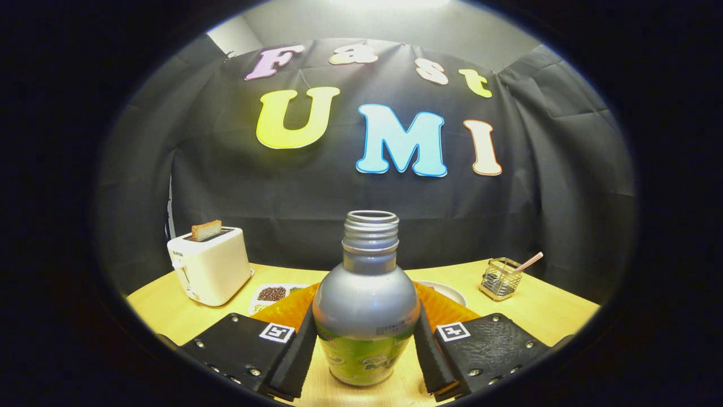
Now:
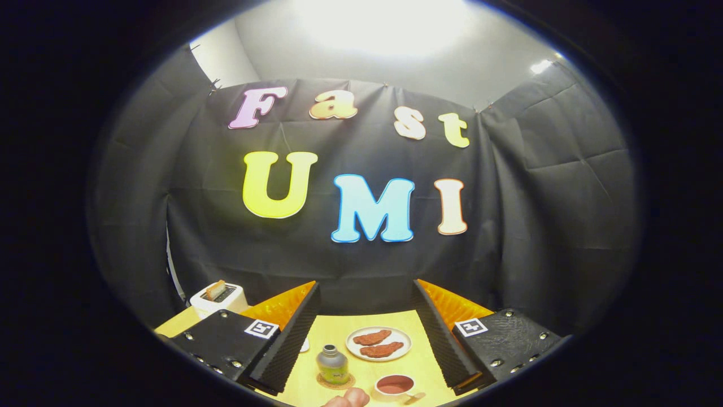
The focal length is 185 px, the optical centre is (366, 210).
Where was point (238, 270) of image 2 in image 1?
[242, 217]
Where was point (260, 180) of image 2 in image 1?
[276, 114]
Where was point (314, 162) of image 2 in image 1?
[337, 94]
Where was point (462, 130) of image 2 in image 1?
[483, 83]
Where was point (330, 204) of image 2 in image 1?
[354, 133]
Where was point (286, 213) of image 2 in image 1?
[304, 142]
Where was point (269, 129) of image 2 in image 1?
[287, 75]
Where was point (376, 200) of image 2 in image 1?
[405, 129]
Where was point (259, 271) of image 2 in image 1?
[267, 216]
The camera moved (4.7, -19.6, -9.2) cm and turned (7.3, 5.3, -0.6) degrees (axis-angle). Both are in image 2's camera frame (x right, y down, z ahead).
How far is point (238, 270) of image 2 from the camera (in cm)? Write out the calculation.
Same point in image 1: (242, 217)
Lens distortion: too large to triangulate
Depth ~ 57.8 cm
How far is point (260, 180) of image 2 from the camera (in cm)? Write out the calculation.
Same point in image 1: (276, 114)
Lens distortion: too large to triangulate
Depth ~ 63.2 cm
